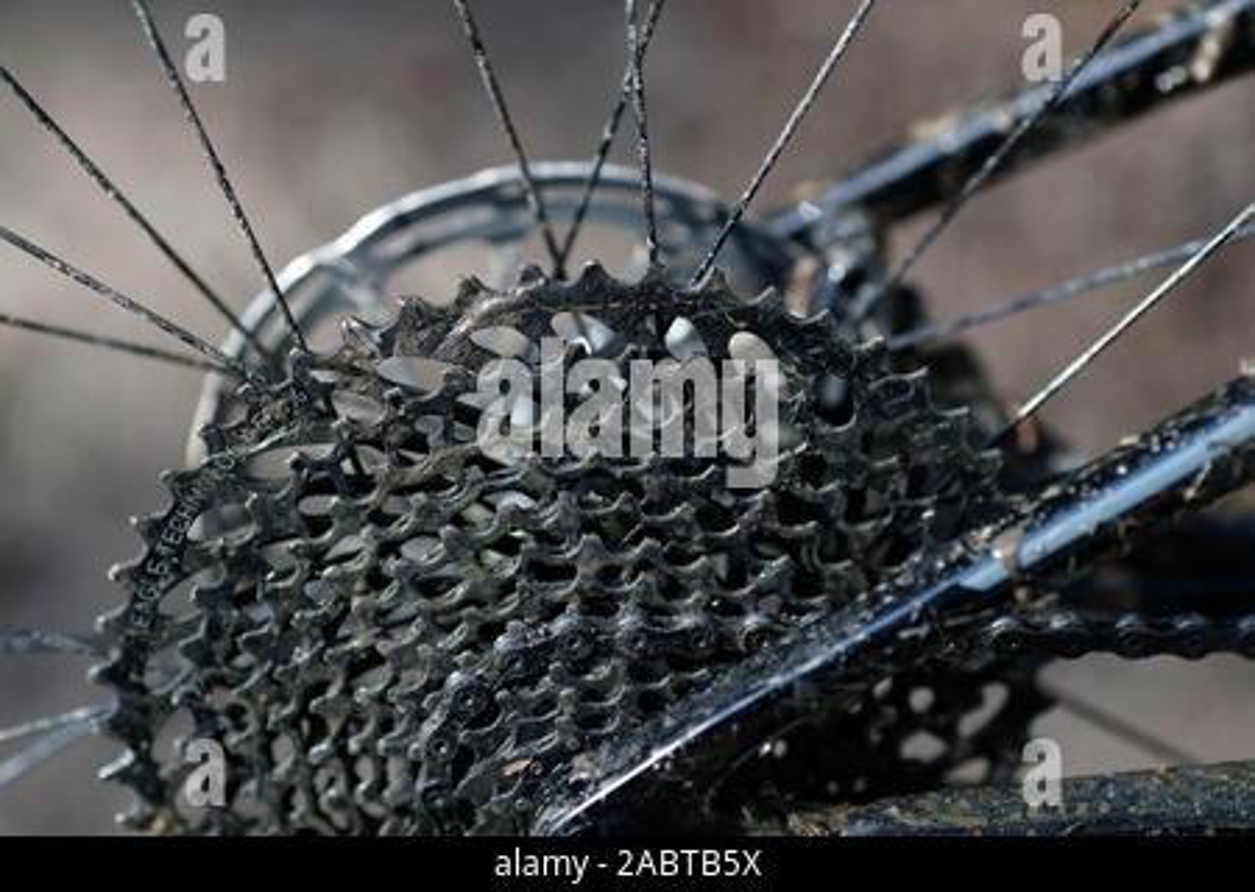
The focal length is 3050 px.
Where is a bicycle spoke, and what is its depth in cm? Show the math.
Position in the image: (1119, 728)
Edges: (1044, 689), (1197, 762)
Span in the image = √((1197 − 1044)² + (762 − 689)²) = 170 px
Actual span ≈ 4.3 cm
Distance = focal length × actual span ÷ span in the image = 3050 × 4.3 ÷ 170 = 77.1 cm
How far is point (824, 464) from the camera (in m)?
0.60
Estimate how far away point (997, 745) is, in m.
0.67
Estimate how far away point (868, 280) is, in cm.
74.9
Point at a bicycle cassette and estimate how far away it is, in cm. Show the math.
Position in the image: (508, 558)
Edges: (115, 692), (969, 416)
Span in the image = √((969 − 115)² + (692 − 416)²) = 897 px
Actual span ≈ 17.5 cm
Distance = focal length × actual span ÷ span in the image = 3050 × 17.5 ÷ 897 = 59.5 cm
